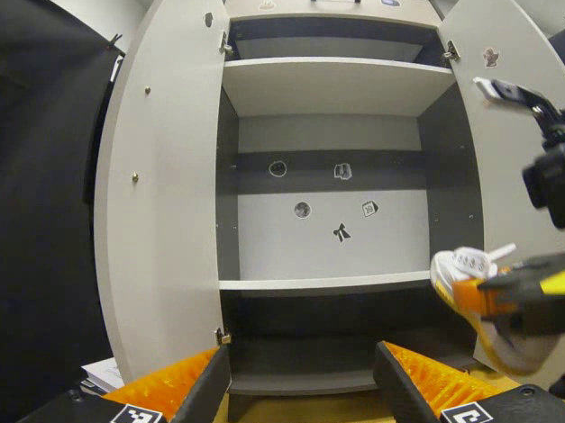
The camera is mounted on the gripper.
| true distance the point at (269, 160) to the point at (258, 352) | 0.49 meters |
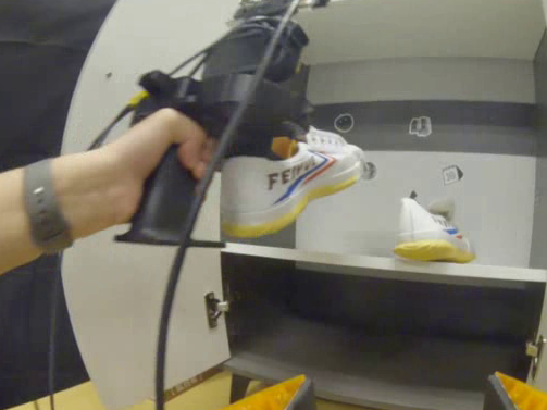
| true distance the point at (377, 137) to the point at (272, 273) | 0.37 meters |
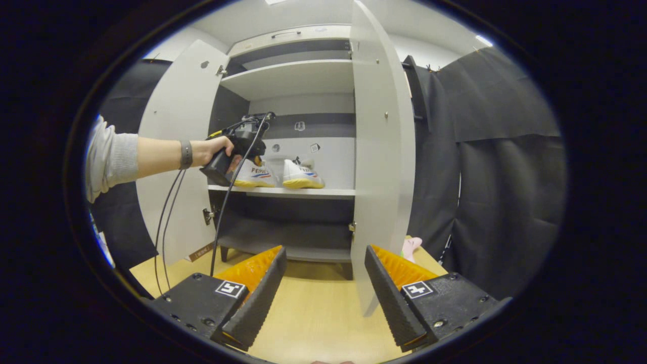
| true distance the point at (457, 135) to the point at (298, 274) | 1.25 meters |
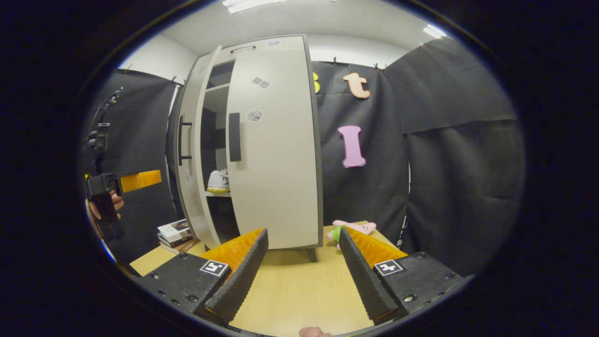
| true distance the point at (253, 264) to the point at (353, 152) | 0.94 meters |
